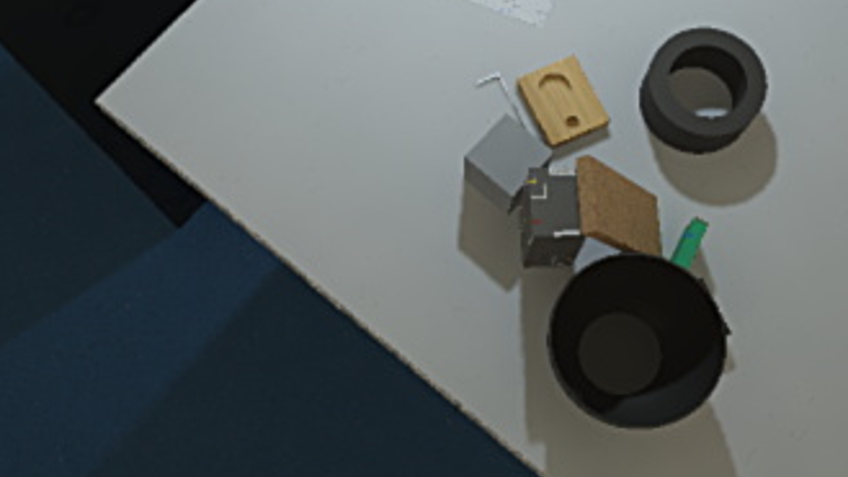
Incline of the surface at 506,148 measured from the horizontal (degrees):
0
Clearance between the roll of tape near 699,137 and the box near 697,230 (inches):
3
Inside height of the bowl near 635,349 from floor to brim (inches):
3
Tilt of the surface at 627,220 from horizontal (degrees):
55
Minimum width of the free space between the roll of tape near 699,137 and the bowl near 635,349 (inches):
6
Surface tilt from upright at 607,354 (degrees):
90
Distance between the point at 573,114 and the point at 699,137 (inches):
5
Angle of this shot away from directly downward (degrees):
16
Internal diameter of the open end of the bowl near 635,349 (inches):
6
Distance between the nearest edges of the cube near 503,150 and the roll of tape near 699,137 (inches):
5
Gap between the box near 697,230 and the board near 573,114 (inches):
5
